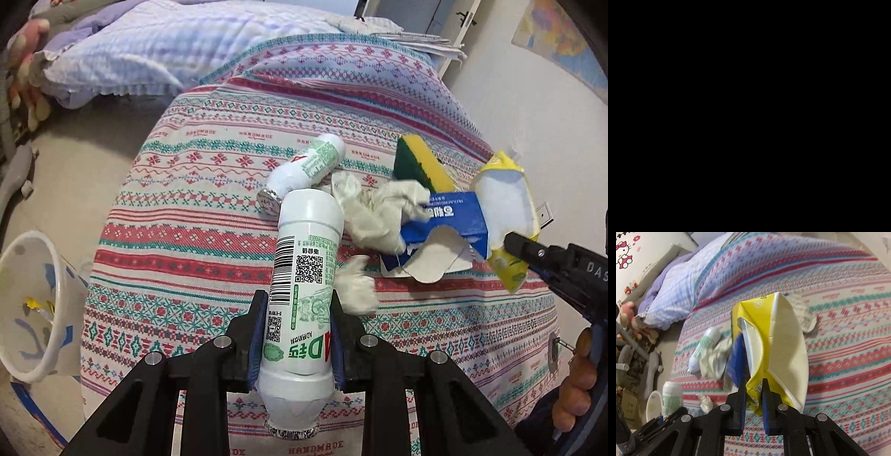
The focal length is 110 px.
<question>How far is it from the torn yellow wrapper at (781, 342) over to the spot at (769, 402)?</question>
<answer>7 cm.</answer>
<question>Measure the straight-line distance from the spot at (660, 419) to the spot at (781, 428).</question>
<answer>23 cm.</answer>
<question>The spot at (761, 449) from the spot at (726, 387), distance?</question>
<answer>13 cm.</answer>
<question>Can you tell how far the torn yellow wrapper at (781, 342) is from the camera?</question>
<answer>13 cm.</answer>
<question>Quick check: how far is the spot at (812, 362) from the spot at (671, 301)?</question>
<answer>77 cm.</answer>
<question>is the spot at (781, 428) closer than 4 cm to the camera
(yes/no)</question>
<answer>No.</answer>
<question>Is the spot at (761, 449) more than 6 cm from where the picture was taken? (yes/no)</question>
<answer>Yes.</answer>
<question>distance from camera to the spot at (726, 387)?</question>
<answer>22 cm.</answer>
